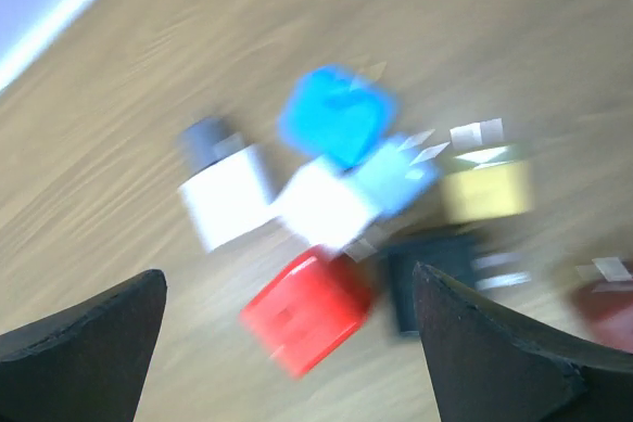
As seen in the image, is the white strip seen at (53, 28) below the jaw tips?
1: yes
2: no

2: no

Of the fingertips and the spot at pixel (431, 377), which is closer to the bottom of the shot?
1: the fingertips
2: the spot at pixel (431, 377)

2: the spot at pixel (431, 377)

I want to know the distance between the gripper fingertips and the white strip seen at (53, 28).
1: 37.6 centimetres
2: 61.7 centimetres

1: 37.6 centimetres

